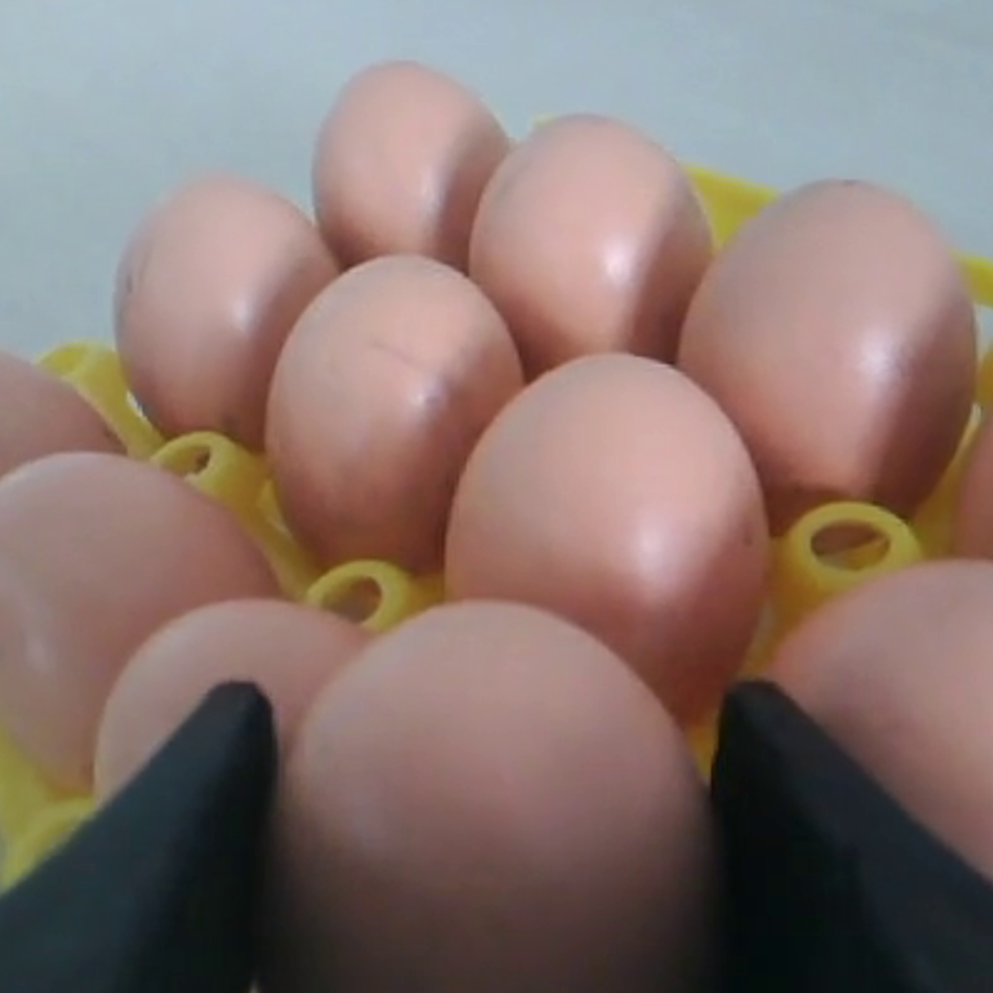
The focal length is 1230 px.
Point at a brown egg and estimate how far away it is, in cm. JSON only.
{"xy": [490, 847], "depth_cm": 9.1}
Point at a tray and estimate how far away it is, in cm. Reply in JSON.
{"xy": [847, 552], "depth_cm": 16.9}
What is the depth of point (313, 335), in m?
0.198
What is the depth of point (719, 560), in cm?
15.7
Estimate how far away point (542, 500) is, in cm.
15.7
